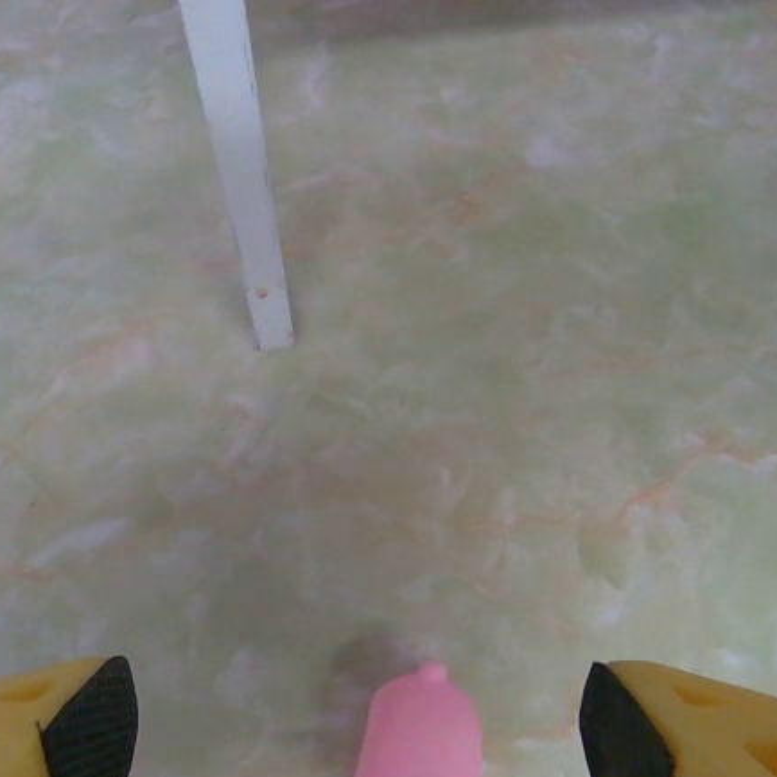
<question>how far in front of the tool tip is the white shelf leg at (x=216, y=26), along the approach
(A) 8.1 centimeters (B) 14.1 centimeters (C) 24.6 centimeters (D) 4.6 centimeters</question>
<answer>A</answer>
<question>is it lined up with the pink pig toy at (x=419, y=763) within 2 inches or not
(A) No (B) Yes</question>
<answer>A</answer>
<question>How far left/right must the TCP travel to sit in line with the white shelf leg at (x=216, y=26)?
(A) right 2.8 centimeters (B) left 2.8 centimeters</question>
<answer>B</answer>
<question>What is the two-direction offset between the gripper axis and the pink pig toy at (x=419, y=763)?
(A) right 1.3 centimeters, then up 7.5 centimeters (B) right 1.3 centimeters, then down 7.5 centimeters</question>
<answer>B</answer>
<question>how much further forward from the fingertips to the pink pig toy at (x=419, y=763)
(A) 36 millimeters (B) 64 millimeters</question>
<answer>A</answer>
